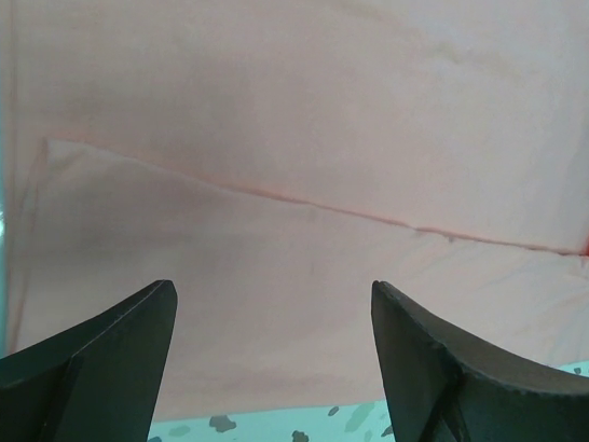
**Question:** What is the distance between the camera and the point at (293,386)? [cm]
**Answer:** 25.6cm

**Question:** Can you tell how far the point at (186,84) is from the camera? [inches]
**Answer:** 6.9in

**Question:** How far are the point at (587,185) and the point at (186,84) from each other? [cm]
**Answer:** 32.0cm

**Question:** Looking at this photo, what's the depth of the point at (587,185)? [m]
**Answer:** 0.330m

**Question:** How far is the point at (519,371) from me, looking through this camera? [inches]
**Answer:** 2.8in

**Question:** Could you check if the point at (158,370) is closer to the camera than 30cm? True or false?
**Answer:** true

